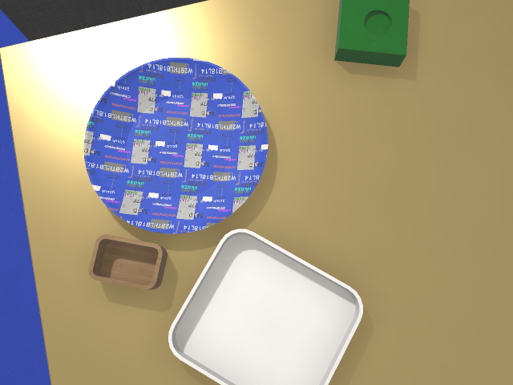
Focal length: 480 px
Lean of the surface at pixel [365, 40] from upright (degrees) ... 90
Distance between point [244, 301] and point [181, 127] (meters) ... 0.227
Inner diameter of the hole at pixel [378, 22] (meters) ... 0.035
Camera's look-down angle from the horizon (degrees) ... 78
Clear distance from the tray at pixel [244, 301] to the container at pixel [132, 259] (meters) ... 0.038
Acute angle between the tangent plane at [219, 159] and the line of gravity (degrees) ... 90
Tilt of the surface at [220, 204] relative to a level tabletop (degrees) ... 25
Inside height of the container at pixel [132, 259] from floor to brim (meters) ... 0.026
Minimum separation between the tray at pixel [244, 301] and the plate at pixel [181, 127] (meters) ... 0.016
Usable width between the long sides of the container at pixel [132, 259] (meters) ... 0.042
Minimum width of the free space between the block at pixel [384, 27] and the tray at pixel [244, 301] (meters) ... 0.247
